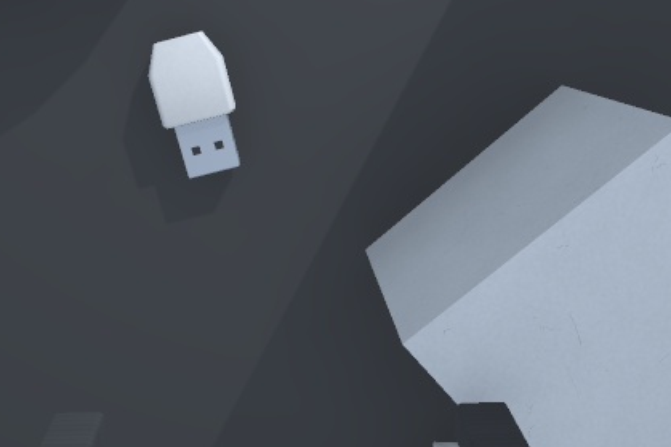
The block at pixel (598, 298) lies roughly 60 millimetres from the fingertips.
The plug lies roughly 76 millimetres from the fingertips.
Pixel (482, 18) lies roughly 102 millimetres from the fingertips.
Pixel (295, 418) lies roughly 71 millimetres from the fingertips.
